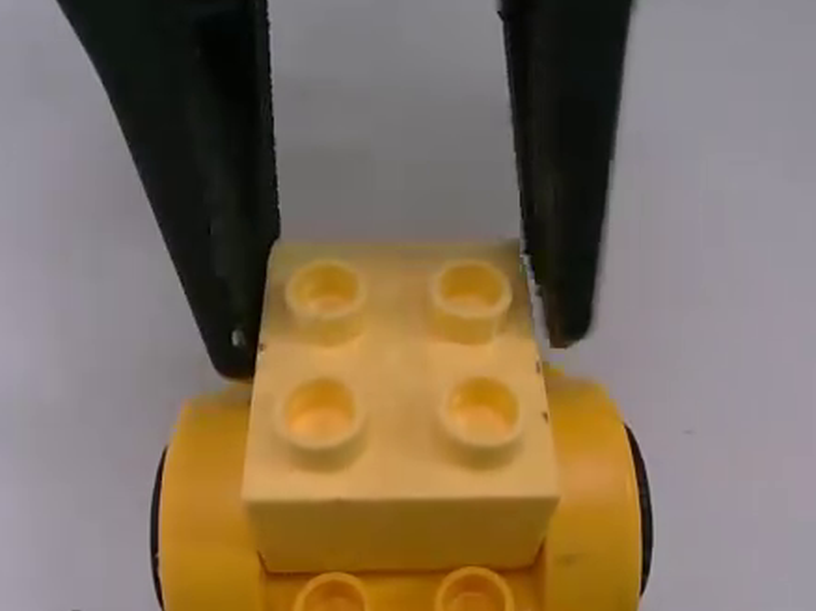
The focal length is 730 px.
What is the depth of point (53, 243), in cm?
14.9
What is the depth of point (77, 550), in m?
0.112
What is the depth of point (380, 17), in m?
0.196
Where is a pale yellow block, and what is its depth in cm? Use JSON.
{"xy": [360, 481], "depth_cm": 7.4}
